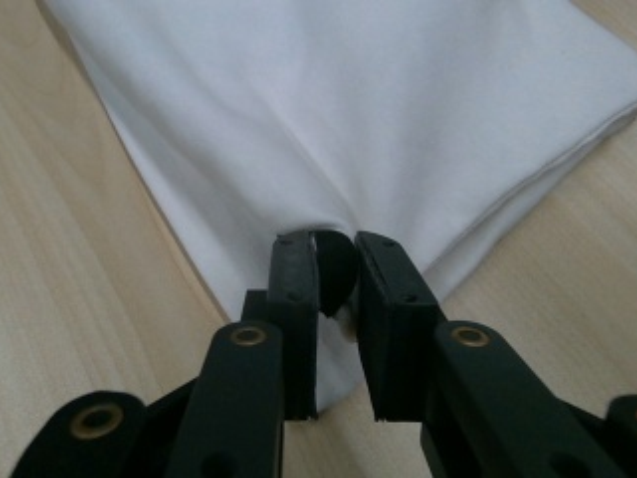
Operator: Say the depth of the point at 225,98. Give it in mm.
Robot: 143
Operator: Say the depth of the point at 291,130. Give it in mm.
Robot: 138
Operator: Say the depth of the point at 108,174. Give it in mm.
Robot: 143
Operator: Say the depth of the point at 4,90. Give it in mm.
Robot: 155
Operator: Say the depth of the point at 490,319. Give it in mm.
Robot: 132
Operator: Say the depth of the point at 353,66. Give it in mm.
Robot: 154
